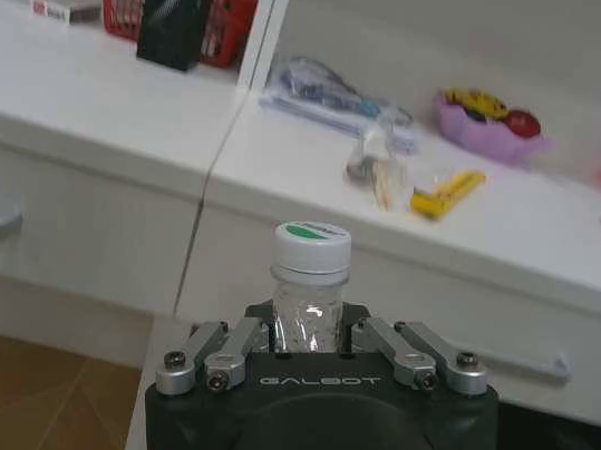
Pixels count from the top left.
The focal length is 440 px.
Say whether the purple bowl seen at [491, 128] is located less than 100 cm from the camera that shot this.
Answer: Yes
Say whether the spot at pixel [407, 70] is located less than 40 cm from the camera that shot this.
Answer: No
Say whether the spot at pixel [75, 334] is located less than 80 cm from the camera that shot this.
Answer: No
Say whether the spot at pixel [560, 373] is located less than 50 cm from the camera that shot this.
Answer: Yes
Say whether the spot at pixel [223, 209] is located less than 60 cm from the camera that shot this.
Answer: Yes
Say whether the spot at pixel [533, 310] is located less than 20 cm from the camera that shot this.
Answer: No
